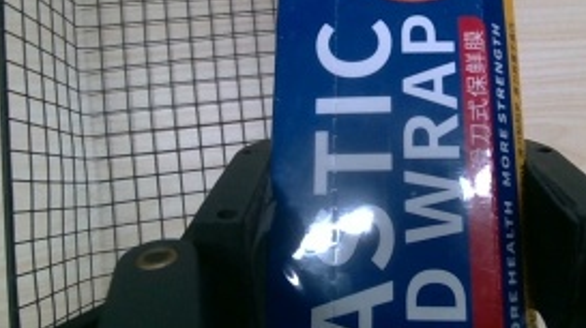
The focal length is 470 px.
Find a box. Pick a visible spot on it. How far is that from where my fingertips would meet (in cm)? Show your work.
Where the fingertips would meet: pixel (387, 174), depth ≈ 11.4 cm
Box: pixel (400, 322), depth ≈ 7.6 cm
Forward = object depth − fingertip depth = 7.6 − 11.4 = -3.8 cm
Right of the fingertips ≈ -0.1 cm
Down from the fingertips ≈ 2.2 cm
Straight-line distance = √(forward² + right² + down²) = √((-3.8)² + (-0.1)² + 2.2²) = 4.4 cm
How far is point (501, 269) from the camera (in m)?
0.078
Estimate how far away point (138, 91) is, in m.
0.272
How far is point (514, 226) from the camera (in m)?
0.079
